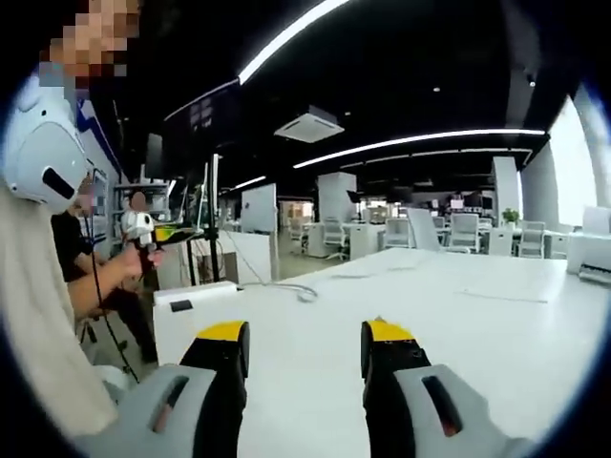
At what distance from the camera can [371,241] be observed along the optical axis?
3661mm

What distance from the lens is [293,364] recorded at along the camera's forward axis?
0.226 metres

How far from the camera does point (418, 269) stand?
63.8 cm

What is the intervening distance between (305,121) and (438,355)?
334.5 cm

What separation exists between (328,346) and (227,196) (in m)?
5.399

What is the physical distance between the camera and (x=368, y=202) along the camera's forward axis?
5474 mm

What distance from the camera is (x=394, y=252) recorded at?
98.3 cm

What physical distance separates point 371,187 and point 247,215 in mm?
3870

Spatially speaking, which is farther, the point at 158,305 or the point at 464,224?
the point at 464,224

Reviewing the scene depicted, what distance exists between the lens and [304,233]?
495.2cm

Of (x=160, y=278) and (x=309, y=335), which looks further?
(x=160, y=278)

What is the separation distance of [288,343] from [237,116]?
0.880 m

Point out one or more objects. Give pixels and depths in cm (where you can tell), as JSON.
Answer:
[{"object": "desk", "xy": [477, 324]}, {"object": "white box-like block", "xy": [197, 307], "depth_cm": 37.7}]

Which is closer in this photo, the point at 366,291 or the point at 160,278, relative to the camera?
the point at 366,291

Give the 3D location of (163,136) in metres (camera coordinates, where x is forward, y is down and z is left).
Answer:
(0.915, -0.589, 0.872)

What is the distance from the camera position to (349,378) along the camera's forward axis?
192 millimetres

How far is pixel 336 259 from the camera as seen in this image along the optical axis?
4335mm

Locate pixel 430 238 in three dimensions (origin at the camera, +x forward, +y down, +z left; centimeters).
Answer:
(135.3, 4.7, -97.6)
